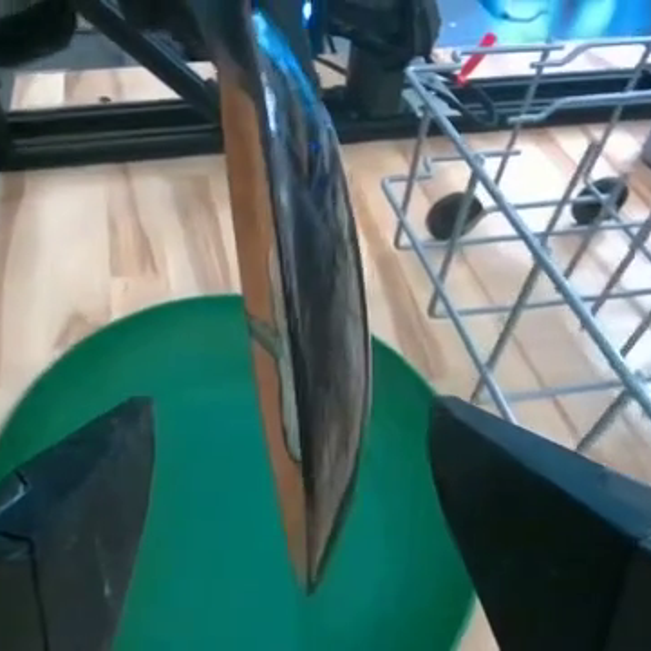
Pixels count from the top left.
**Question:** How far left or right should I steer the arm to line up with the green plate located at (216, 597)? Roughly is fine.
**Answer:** Left: 30 mm.

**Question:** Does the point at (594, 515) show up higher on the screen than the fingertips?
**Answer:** No.

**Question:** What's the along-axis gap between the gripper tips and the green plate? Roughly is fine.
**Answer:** 128 mm.

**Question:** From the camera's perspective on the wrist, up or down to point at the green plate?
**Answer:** Down.

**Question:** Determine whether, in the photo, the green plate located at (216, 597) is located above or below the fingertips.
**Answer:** Below.

